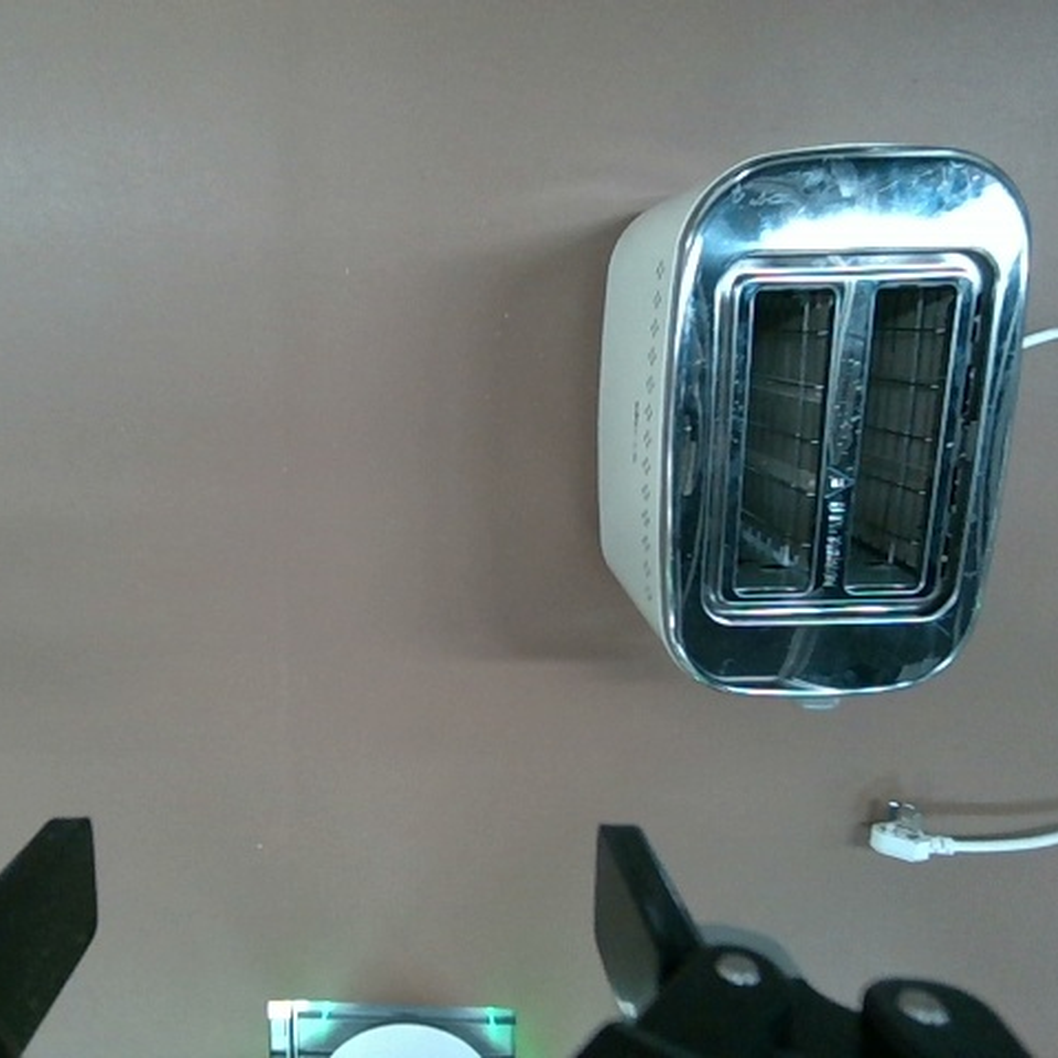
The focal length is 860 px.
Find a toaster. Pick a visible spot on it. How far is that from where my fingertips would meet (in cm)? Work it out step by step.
Where the fingertips would meet: at (353, 843), depth: about 16.4 cm
Toaster: at (816, 309), depth: about 38.5 cm
Forward = object depth - fingertip depth = 38.5 - 16.4 = 22.1 cm
Right of the fingertips: about 19.6 cm
Down from the fingertips: about -16.1 cm
Straight-line distance = sqrt(forward^2 + right^2 + down^2) = sqrt(22.1^2 + 19.6^2 + (-16.1)^2) = 33.6 cm
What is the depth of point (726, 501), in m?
0.387
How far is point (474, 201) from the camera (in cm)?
52.8
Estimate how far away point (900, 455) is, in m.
0.410
